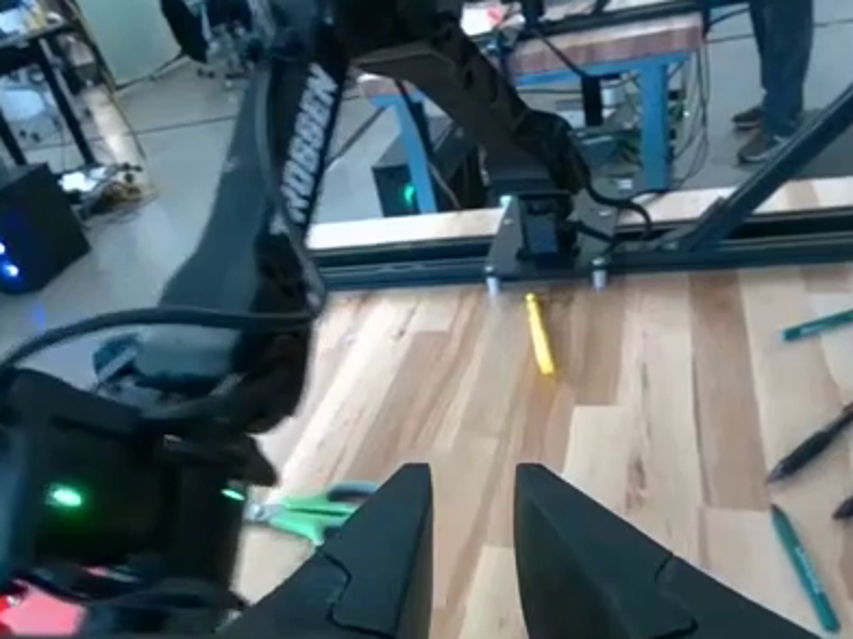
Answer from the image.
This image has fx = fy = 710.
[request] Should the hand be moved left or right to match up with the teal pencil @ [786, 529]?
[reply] right
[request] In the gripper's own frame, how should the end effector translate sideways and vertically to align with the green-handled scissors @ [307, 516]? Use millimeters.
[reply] left 90 mm, down 214 mm
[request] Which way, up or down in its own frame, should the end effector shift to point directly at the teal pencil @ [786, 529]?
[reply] down
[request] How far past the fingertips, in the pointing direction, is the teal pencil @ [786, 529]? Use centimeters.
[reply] 27.0 cm
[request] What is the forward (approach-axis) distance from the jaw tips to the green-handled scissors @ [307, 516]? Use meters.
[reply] 0.355 m
